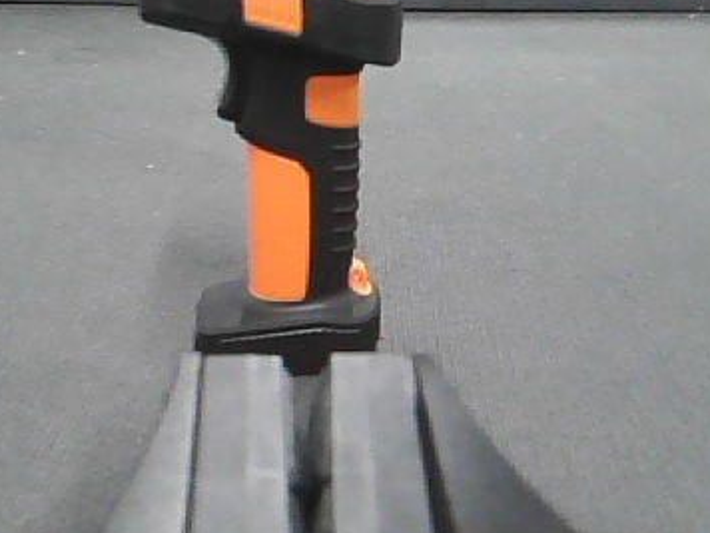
I'd like the distance from the camera to the scanner gun at pixel (286, 160). Report lengths in m. -> 0.371
which one is more distant the point at (118, 356) or the point at (256, 96) -> point at (118, 356)
Is the point at (22, 516) more remote from the camera than the point at (437, 398)? Answer yes or no. -> yes
camera to the point at (250, 0) distance pls
Report lengths in m. -> 0.324
What's the depth of the point at (515, 494) in this frame in m? -> 0.093
